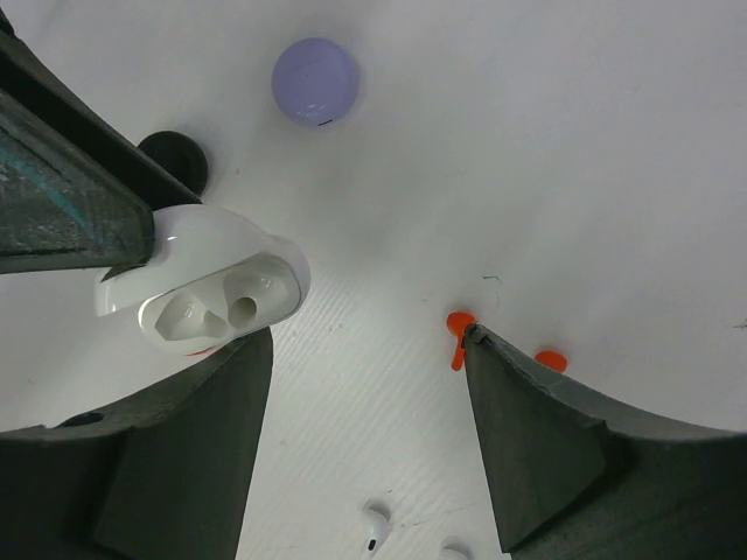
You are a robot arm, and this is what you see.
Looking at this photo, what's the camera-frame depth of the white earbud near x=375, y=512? 264 mm
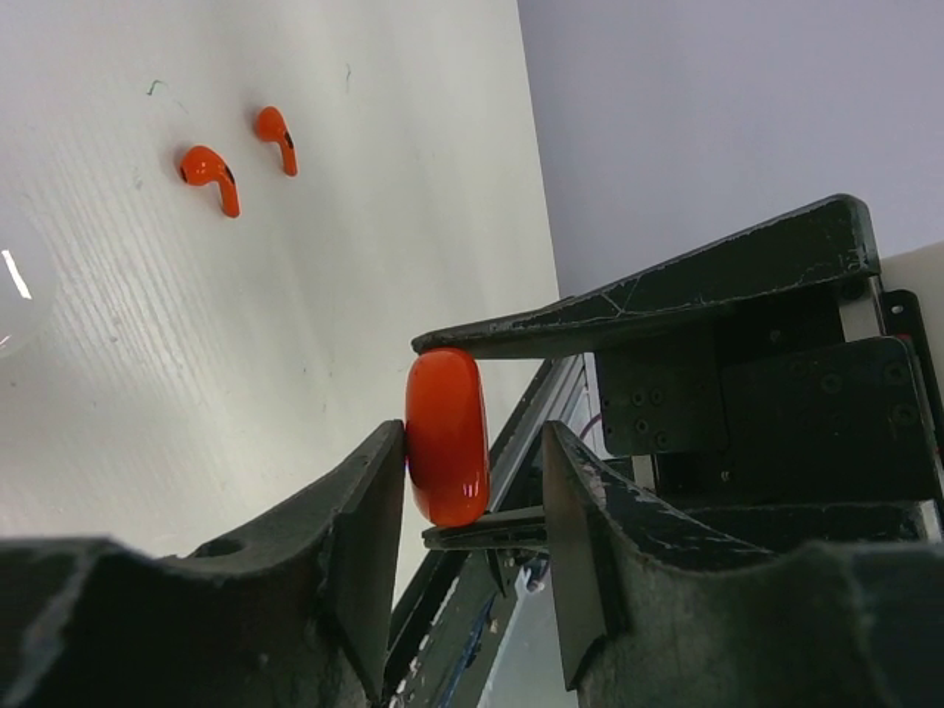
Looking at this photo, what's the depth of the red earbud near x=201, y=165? 222 mm
